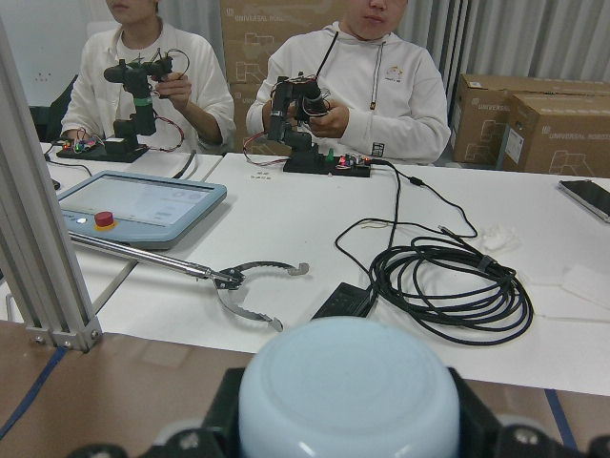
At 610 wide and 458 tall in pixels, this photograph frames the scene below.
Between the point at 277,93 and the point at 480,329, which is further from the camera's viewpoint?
the point at 277,93

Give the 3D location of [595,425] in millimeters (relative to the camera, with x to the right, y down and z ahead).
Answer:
(249, 174, 382)

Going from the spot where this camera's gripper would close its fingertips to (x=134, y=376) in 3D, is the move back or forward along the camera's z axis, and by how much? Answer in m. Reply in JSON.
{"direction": "forward", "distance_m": 0.262}

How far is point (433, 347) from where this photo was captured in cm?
55.4

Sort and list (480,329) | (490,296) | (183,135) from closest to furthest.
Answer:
(480,329) < (490,296) < (183,135)

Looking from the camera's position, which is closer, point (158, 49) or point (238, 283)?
point (238, 283)

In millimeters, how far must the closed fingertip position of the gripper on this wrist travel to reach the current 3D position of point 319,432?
59

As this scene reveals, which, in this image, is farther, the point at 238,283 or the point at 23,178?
the point at 238,283

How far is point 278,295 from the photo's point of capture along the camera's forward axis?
25.04 inches

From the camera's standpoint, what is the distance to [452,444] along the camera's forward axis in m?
0.11

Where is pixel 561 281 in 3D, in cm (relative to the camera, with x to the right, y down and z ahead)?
(38.0, 8.4, 66.5)

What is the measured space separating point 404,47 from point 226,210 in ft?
2.41

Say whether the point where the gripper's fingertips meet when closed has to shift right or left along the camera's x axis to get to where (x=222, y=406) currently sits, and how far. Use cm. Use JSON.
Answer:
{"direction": "left", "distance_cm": 3.6}

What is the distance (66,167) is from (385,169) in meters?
0.72

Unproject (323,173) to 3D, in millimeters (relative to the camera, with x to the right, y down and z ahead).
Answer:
(29, -118, 980)

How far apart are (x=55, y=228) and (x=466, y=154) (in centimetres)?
261.4

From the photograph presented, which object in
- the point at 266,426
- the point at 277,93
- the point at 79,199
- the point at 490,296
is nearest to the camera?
the point at 266,426

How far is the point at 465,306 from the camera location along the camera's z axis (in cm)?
59.8

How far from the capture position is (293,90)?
39.45 inches

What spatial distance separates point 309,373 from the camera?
0.12m

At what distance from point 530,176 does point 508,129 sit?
1649 millimetres

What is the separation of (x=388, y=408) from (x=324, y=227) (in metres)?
0.68

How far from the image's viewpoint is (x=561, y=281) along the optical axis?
66.8 cm

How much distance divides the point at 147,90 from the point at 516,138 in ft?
6.57

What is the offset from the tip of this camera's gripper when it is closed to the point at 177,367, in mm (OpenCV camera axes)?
(-140, 78, 271)

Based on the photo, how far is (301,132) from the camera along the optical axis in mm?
988

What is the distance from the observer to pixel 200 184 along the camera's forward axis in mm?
855
